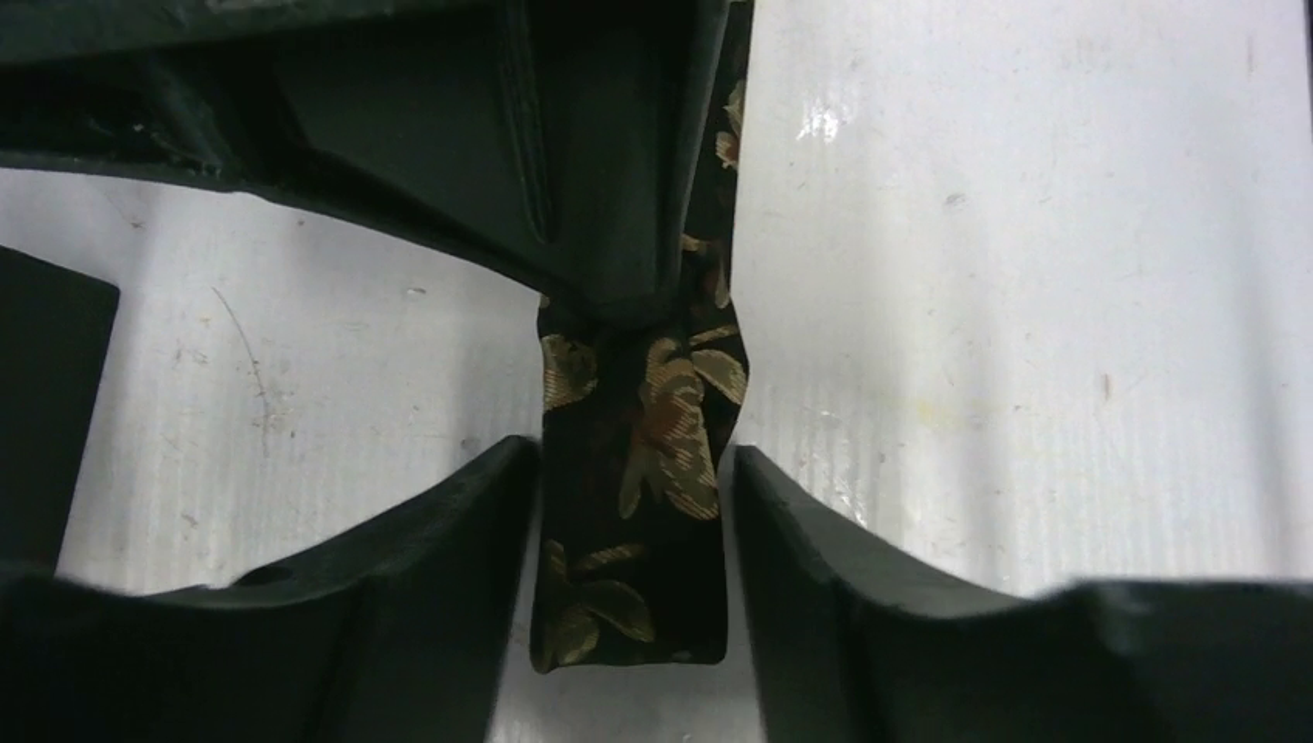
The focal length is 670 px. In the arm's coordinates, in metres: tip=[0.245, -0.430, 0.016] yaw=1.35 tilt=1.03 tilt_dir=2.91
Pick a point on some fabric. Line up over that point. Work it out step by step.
Fabric: at (644, 387)
Going straight down, the gripper lands at: (629, 456)
Offset right in the picture ≈ 0.003 m
Offset up in the picture ≈ 0.013 m
Picture right, in the arm's axes = (cos(yaw), sin(yaw)) = (cos(1.35), sin(1.35)) = (0.219, 0.976)
Picture up, in the arm's axes = (-sin(yaw), cos(yaw)) = (-0.976, 0.219)
Move = offset right × picture right + offset up × picture up = 0.003 × (0.219, 0.976) + 0.013 × (-0.976, 0.219) = (-0.012, 0.006) m
New position = tip + move = (0.245, -0.430) + (-0.012, 0.006) = (0.233, -0.424) m
Length of the move = √((-0.012)² + 0.006²) = 0.013 m
Lined up before moving (within 0.02 m)? 0.013 < 0.02, so yes
